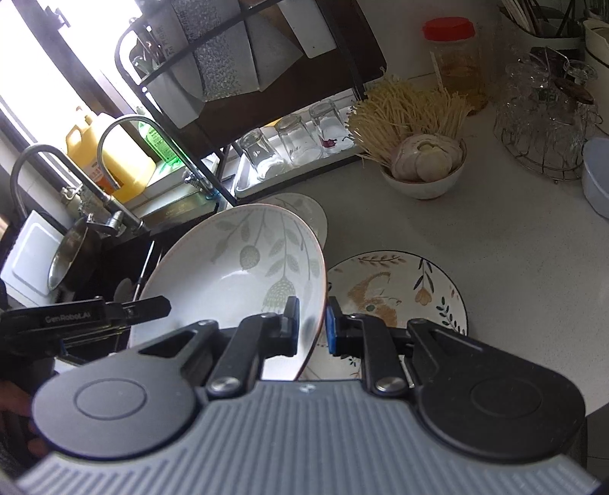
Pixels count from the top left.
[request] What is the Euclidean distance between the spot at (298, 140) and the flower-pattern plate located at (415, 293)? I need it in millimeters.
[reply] Roughly 340 millimeters.
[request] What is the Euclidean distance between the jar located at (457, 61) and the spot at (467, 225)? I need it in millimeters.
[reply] Roughly 281 millimeters.
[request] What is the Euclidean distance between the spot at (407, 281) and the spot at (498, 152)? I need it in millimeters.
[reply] Roughly 253 millimeters.
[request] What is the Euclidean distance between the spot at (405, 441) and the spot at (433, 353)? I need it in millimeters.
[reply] Roughly 33 millimeters.
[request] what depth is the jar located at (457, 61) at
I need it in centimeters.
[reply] 35.0 centimeters, roughly.
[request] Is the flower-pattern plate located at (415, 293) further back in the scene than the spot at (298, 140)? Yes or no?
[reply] no
